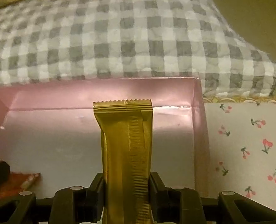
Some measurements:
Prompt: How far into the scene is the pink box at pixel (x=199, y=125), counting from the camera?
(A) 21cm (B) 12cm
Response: A

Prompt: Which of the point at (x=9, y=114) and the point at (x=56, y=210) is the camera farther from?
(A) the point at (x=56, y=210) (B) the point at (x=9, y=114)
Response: B

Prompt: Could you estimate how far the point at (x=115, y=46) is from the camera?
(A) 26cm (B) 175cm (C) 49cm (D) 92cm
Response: A

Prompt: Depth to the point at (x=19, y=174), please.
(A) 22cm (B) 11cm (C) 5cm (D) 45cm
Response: A

